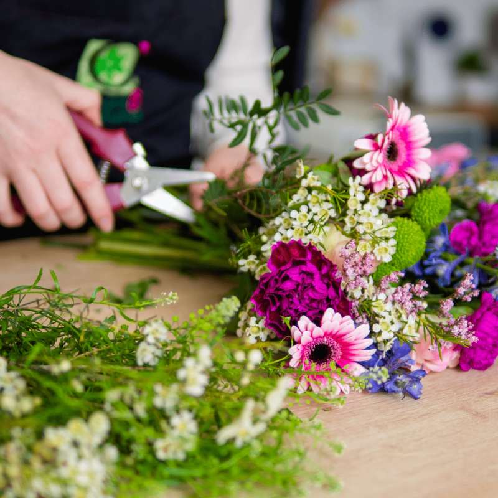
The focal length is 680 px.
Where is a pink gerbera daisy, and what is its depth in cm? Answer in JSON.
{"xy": [396, 152], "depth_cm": 47.2}
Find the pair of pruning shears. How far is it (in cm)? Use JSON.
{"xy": [136, 173], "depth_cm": 63.1}
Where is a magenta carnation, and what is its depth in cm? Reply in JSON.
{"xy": [298, 286], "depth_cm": 44.6}
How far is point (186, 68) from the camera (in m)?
0.785
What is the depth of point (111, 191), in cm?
64.8
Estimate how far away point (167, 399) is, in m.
0.370
